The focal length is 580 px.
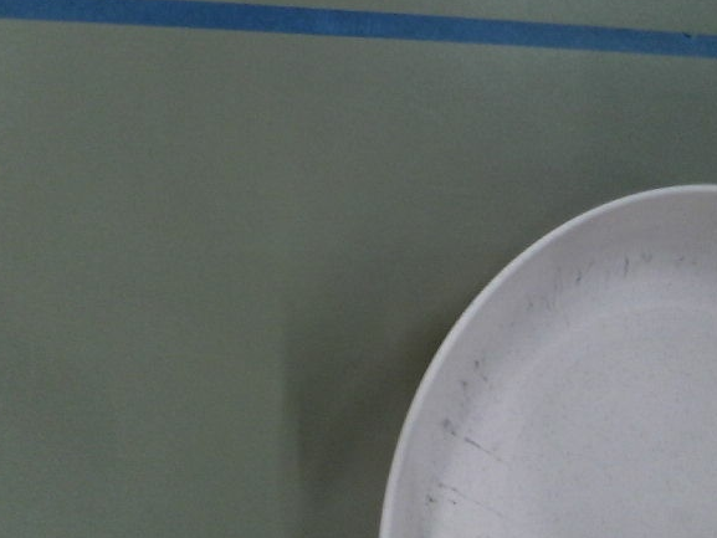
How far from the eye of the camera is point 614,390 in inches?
7.93

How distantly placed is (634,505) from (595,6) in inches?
7.25

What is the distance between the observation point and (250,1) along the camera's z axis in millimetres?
199

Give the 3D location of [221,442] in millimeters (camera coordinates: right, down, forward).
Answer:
(-44, 56, 186)

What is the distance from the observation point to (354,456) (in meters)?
0.19

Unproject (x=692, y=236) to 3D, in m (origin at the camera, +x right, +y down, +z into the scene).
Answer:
(0.113, -0.011, 0.198)

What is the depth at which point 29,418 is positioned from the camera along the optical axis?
0.576 feet

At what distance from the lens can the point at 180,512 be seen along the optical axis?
18.2 centimetres

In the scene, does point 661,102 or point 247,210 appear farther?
point 661,102

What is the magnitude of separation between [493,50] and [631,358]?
122mm

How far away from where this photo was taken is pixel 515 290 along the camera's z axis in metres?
0.18

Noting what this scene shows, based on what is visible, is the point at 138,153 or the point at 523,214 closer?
the point at 138,153

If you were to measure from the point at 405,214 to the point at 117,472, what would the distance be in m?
0.13

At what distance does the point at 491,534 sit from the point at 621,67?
0.18 m

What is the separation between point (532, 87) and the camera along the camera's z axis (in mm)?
217

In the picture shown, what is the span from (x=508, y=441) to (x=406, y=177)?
0.10 meters

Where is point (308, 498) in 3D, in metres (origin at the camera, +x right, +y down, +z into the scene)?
(-0.016, 0.076, 0.190)

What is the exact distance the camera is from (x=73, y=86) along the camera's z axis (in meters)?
0.19

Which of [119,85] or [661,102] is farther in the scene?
[661,102]

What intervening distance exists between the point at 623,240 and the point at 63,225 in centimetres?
18.1

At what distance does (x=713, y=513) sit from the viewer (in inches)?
8.02
